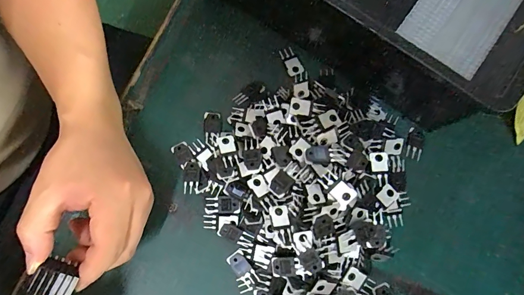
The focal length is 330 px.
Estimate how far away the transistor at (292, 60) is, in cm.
33.0
